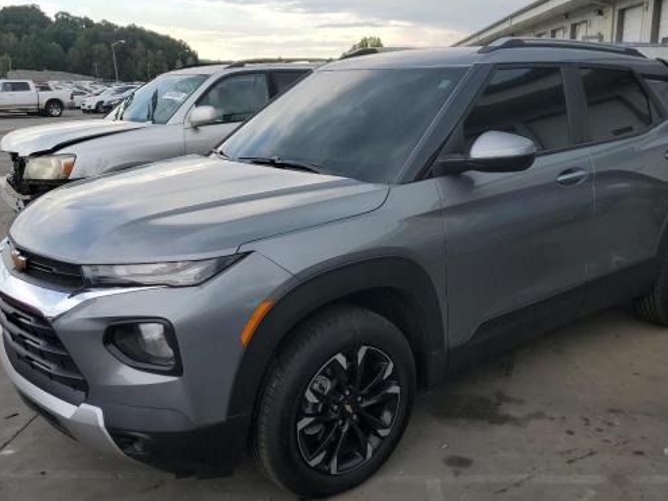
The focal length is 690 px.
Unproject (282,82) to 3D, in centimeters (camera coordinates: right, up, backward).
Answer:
(-58, 188, -779)

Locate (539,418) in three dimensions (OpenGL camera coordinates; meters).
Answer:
(1.06, -0.87, -3.49)

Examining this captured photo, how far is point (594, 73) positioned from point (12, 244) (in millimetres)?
3147

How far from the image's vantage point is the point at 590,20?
1018 inches

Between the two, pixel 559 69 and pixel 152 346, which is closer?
pixel 152 346

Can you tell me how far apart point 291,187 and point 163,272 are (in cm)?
75

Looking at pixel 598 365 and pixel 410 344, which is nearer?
pixel 410 344

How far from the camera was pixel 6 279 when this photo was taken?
112 inches

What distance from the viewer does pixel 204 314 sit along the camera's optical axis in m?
2.34

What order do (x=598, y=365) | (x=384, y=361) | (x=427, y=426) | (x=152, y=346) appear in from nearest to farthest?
(x=152, y=346), (x=384, y=361), (x=427, y=426), (x=598, y=365)

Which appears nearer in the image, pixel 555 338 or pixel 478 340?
pixel 478 340

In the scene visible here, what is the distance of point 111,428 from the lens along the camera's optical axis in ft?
8.06

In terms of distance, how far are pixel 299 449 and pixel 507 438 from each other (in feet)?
3.85

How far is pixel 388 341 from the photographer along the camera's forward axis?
285 cm

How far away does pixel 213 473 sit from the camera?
256 cm

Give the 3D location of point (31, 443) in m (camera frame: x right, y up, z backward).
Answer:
(-1.49, -0.95, -3.43)

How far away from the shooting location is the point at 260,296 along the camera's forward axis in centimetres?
243

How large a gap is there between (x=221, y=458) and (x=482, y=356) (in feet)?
4.67

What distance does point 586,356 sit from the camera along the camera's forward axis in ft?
13.9

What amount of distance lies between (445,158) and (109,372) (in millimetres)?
1653

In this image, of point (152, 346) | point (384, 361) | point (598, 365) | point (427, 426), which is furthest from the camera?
point (598, 365)

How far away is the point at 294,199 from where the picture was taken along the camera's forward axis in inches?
109

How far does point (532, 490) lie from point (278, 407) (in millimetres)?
1193
